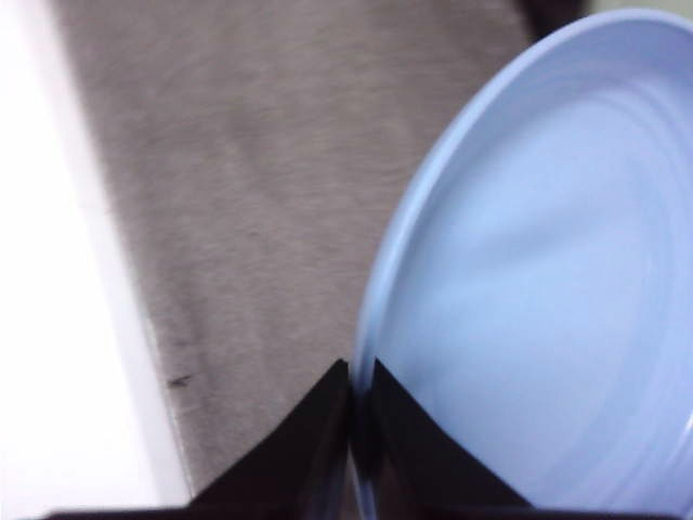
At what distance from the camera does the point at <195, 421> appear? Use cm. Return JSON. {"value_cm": 23.1}
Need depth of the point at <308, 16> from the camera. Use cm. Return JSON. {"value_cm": 29.4}
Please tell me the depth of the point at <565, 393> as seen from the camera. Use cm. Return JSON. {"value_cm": 16.0}
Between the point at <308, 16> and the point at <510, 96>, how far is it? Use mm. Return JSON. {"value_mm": 212}
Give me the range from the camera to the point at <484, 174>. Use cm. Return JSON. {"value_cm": 12.9}
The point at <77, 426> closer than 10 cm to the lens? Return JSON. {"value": false}
